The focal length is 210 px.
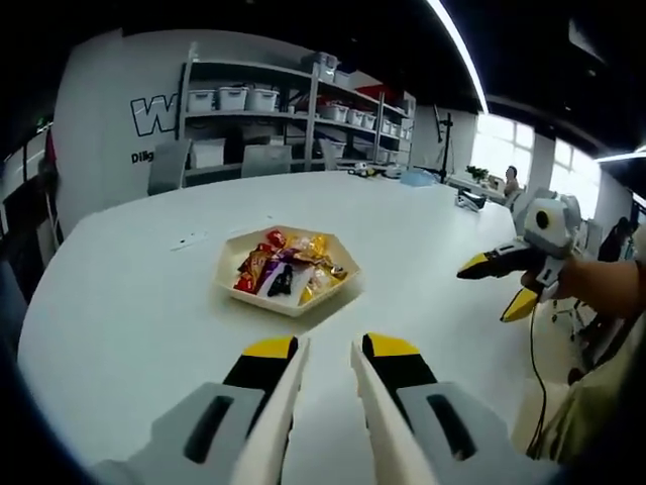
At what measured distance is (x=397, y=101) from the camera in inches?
148.73

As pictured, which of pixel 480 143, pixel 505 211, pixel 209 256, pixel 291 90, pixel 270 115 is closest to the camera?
pixel 209 256

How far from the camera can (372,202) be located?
75.3cm

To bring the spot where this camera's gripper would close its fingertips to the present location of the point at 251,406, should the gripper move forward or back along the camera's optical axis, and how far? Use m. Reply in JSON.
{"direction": "back", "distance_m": 0.074}

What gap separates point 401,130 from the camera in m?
3.739

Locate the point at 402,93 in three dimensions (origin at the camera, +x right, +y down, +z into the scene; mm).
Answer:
(1724, -3417, 3795)

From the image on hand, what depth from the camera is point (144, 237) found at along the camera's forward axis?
1.216 feet

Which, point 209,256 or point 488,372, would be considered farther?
point 209,256

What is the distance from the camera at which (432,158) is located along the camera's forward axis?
4.203 meters

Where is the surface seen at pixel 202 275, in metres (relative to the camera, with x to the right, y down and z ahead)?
(-0.197, 0.052, 0.292)

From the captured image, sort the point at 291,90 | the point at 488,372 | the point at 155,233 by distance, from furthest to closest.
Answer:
1. the point at 291,90
2. the point at 155,233
3. the point at 488,372

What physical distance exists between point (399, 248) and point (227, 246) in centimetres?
33.8

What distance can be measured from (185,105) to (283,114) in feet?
3.497

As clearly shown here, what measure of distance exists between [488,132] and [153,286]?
5.999m

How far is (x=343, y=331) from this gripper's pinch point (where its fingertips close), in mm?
120

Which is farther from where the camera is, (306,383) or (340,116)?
(340,116)

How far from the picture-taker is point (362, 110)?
3.237 m

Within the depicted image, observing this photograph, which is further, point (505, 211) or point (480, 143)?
point (480, 143)

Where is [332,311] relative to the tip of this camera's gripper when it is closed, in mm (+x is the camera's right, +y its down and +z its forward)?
(9, 37, 135)

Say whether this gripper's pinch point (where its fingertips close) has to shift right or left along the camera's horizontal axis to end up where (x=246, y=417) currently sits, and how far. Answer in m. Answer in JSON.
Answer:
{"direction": "left", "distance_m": 0.022}

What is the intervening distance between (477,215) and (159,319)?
113.5 centimetres

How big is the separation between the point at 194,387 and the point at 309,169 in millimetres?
2559

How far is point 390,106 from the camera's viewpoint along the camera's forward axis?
323.4 cm

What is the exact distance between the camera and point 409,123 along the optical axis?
3928 mm

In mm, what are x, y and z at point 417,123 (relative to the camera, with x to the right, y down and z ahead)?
(2261, -2970, 4398)

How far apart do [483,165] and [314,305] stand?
18.457 ft

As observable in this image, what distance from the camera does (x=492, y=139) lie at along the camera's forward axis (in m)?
3.532
